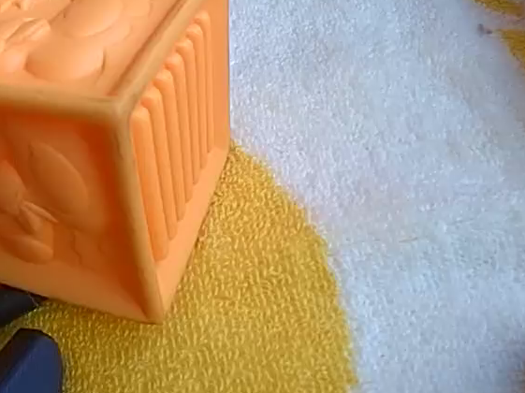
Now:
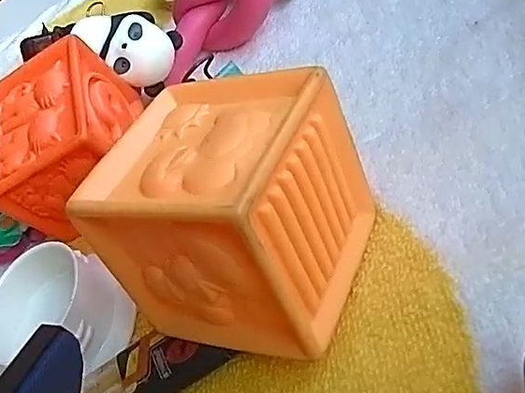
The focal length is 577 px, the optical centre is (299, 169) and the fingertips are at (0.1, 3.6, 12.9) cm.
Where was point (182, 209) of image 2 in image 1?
[29, 94]
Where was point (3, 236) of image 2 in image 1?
out of view
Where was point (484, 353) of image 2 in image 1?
[360, 334]
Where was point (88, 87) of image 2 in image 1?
out of view
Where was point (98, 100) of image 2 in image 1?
out of view
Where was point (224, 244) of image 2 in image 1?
[74, 152]
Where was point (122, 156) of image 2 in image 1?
out of view
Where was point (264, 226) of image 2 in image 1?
[135, 134]
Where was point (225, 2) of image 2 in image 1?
out of view
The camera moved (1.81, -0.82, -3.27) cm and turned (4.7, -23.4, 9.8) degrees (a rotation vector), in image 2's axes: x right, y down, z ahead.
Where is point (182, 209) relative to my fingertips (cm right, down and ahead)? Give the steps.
Same point in image 1: (29, 94)
Lens distortion: too large to triangulate
Estimated depth ≈ 11.8 cm
Right of the camera = (x - centre x) · depth / focal length = (182 - 299) · 11.8 / 577 = -2.4 cm
Down from the camera = (y - centre y) · depth / focal length = (209 - 169) · 11.8 / 577 = 0.8 cm
Offset = (right, down, depth) - fingertips = (-2.4, 0.8, 11.8) - (0.1, 3.6, 12.9) = (-2.5, -2.8, -1.1) cm
Between the fingers? no
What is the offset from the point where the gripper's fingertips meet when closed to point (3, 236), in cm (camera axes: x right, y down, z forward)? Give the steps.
Same point in image 1: out of view, so can't triangulate
Estimated depth ≈ 23.6 cm
Right of the camera ≈ -13.4 cm
Down from the camera ≈ 3.0 cm
Offset = (right, down, depth) - fingertips = (-13.4, 3.0, 23.6) - (0.1, 3.6, 12.9) = (-13.5, -0.6, 10.7) cm
Between the fingers? no
